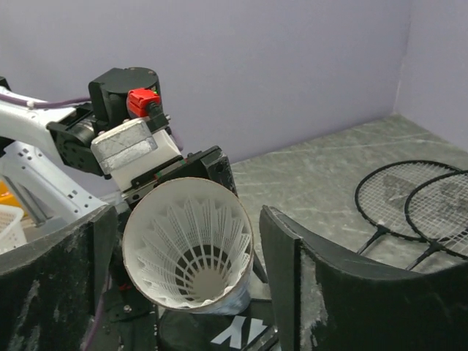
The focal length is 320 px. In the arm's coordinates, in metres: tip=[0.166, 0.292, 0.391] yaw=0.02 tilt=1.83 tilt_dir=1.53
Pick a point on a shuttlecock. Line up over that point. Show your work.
Shuttlecock: at (189, 229)
Where the gripper would land: (206, 270)
Offset right in the picture ≈ -0.008 m
Offset up in the picture ≈ 0.019 m
Picture right, in the arm's axes = (cos(yaw), sin(yaw)) = (cos(0.02), sin(0.02)) = (1.000, 0.020)
Picture up, in the arm's axes = (-sin(yaw), cos(yaw)) = (-0.020, 1.000)
Move = offset right × picture right + offset up × picture up = -0.008 × (1.000, 0.020) + 0.019 × (-0.020, 1.000) = (-0.008, 0.019) m
Goal = tip + move = (0.166, 0.292) + (-0.008, 0.019) = (0.158, 0.311) m
Length of the move = √((-0.008)² + 0.019²) = 0.021 m
Lined up to begin with (within 0.02 m)? 0.021 ≥ 0.02, so no
